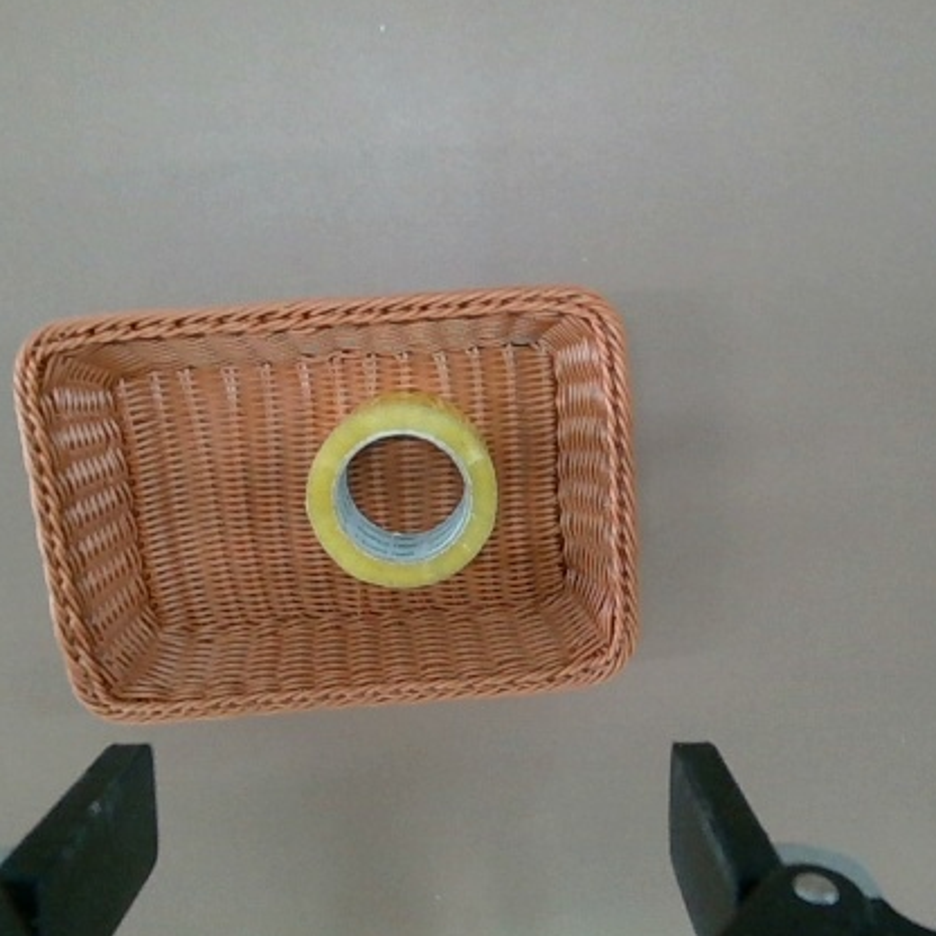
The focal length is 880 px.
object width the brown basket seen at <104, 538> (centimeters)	23.6
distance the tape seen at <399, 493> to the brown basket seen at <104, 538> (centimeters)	18.3
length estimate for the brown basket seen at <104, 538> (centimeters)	34.4
